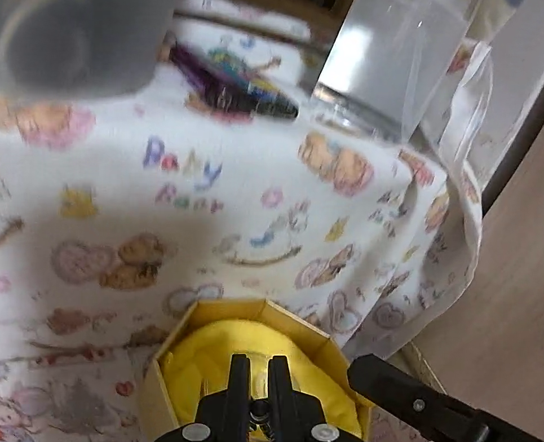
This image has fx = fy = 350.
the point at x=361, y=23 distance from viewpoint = 17.4 cm.
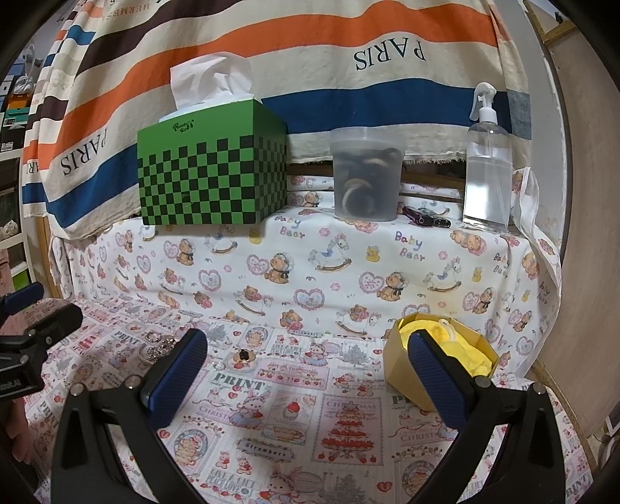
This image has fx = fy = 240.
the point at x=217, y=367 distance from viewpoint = 22.3 cm.
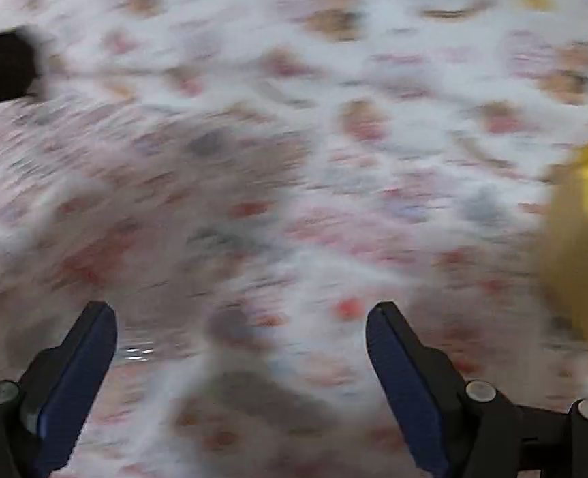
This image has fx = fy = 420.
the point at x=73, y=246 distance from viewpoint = 20.3 cm.
